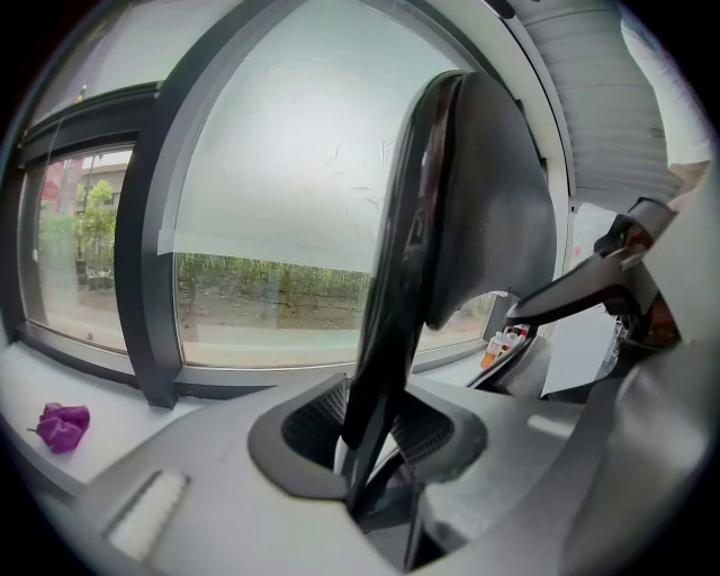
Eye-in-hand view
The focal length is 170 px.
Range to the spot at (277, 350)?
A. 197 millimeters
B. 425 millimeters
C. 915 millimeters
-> B
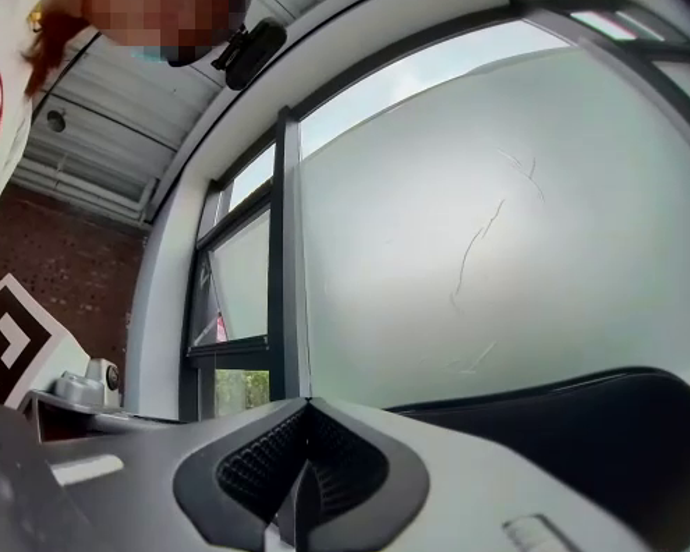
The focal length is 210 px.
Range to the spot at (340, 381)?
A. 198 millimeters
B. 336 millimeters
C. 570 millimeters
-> C
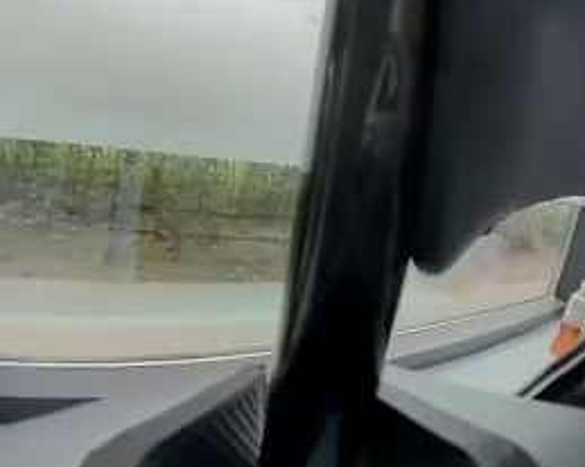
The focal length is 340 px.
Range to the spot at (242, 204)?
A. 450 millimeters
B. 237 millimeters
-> A
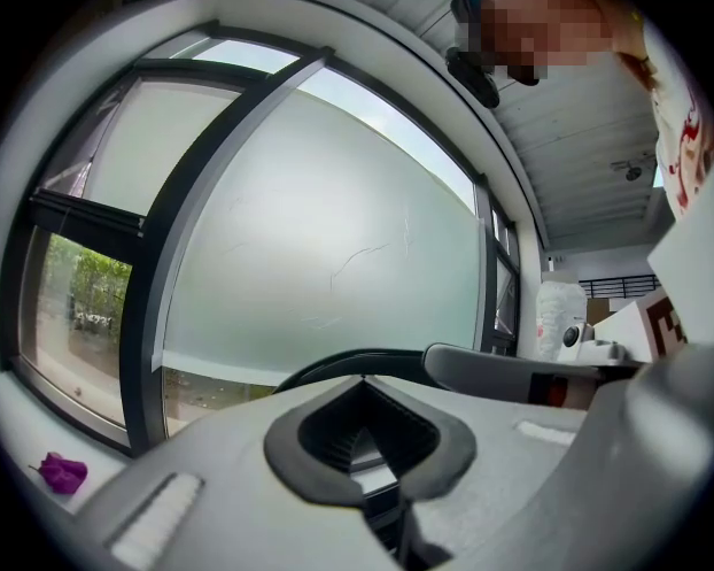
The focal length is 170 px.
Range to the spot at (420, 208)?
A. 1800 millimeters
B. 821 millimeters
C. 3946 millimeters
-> B
